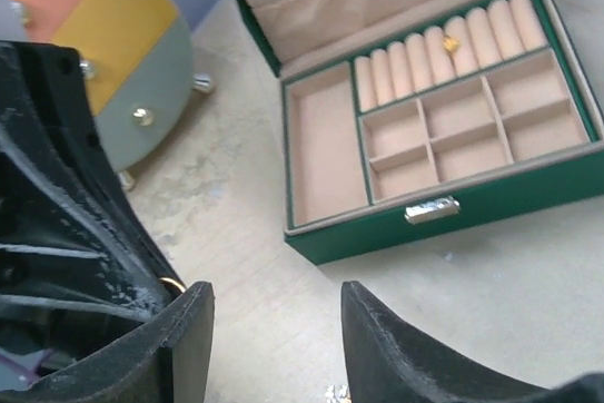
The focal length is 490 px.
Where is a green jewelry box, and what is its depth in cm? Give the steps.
Position in the image: (434, 149)
Edges: (283, 111), (569, 39)
Size in pixels = sqrt((569 - 283)^2 + (111 - 39)^2) = 295 px
Actual size: about 22.4 cm
Distance from the camera = focal length * actual size / size in pixels = 490 * 22.4 / 295 = 37.2 cm
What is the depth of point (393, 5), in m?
0.407
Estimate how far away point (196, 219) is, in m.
0.522
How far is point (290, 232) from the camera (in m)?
0.374
